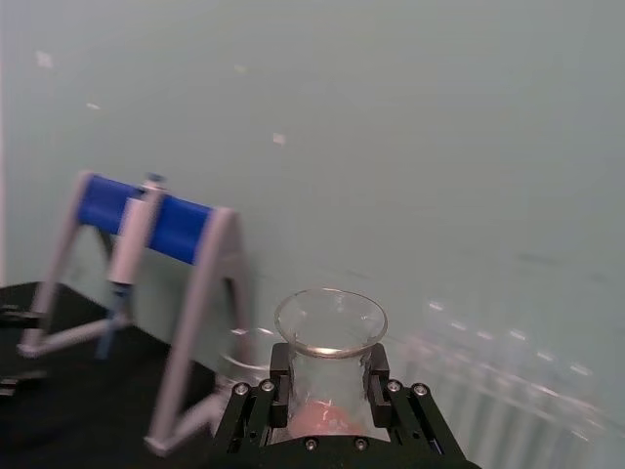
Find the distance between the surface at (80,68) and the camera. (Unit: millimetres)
706 mm
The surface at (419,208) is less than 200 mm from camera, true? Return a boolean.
false
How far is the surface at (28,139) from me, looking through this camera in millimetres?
835 mm
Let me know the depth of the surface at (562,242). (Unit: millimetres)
339 mm
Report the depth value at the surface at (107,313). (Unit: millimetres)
723 mm
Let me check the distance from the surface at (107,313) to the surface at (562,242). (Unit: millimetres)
733 mm
